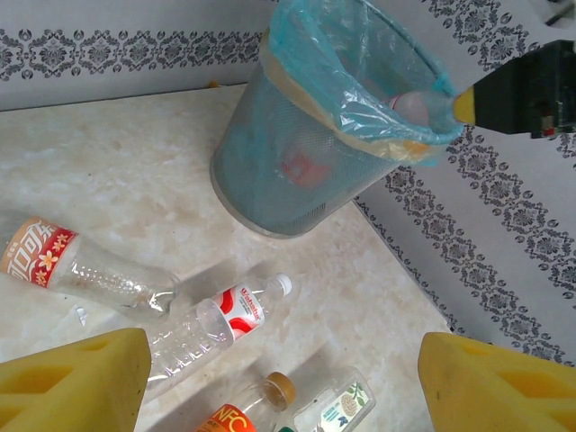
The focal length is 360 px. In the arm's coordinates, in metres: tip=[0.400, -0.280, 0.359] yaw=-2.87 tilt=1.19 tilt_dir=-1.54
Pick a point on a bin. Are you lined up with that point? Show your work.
Bin: pixel (288, 162)
Spot straight below the gripper: below the image
Offset right in the image ~ 0.104 m
Offset up in the image ~ 0.285 m
Image right, in the arm's axes = (cos(yaw), sin(yaw)) = (cos(-2.87), sin(-2.87)) = (-0.963, -0.268)
Image up, in the arm's axes = (-sin(yaw), cos(yaw)) = (0.268, -0.963)
Move = offset right * image right + offset up * image up = 0.104 * (-0.963, -0.268) + 0.285 * (0.268, -0.963) = (-0.024, -0.302) m
New position = tip + move = (0.400, -0.280) + (-0.024, -0.302) = (0.376, -0.582) m
Length of the move = sqrt((-0.024)**2 + (-0.302)**2) = 0.303 m
Lined up (within 0.02 m)? 0.303 >= 0.02, so no
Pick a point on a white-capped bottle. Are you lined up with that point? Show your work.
White-capped bottle: pixel (220, 319)
Spot straight below the gripper: below the image
Offset right in the image ~ 0.081 m
Offset up in the image ~ 0.121 m
Image right, in the arm's axes = (cos(yaw), sin(yaw)) = (cos(-2.87), sin(-2.87)) = (-0.963, -0.268)
Image up, in the arm's axes = (-sin(yaw), cos(yaw)) = (0.268, -0.963)
Move = offset right * image right + offset up * image up = 0.081 * (-0.963, -0.268) + 0.121 * (0.268, -0.963) = (-0.046, -0.138) m
New position = tip + move = (0.400, -0.280) + (-0.046, -0.138) = (0.354, -0.418) m
Length of the move = sqrt((-0.046)**2 + (-0.138)**2) = 0.145 m
Lined up (within 0.02 m)? 0.145 >= 0.02, so no
